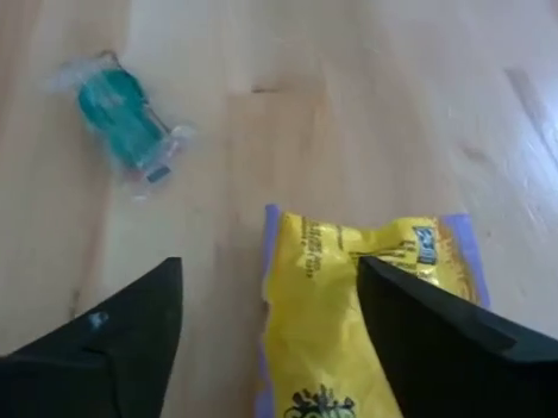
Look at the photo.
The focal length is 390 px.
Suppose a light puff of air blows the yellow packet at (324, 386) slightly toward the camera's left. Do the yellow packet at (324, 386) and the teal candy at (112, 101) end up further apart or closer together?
closer together
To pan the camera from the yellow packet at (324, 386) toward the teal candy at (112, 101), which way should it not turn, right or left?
right
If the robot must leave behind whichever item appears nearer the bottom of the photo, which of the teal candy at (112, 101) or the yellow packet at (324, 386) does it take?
the teal candy
